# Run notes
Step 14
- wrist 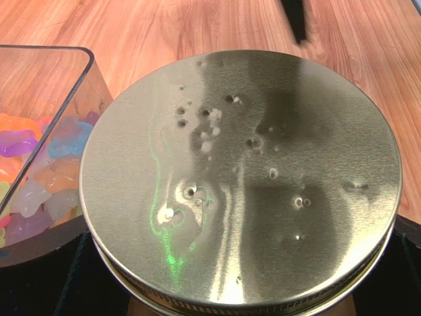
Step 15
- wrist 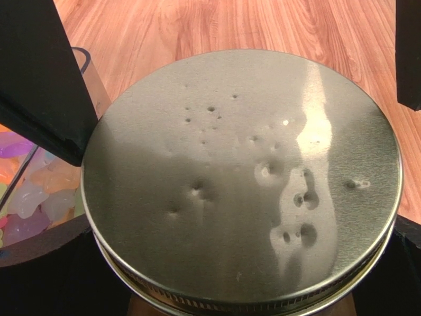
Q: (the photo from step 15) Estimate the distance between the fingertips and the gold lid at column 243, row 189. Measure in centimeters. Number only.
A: 7.1
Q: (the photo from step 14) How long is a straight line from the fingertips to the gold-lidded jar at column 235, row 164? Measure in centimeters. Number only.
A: 6.7
